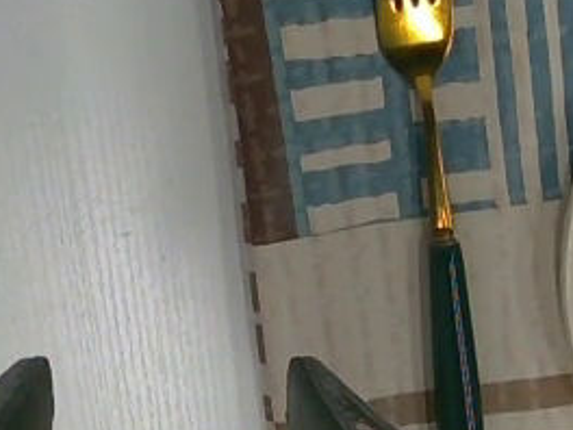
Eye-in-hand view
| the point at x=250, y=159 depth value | 275mm |
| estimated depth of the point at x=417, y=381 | 301mm |
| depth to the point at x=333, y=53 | 279mm |
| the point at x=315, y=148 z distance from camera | 280mm |
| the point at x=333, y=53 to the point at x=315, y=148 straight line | 31mm |
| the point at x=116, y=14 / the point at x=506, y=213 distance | 145mm |
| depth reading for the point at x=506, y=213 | 294mm |
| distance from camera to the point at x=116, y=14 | 277mm |
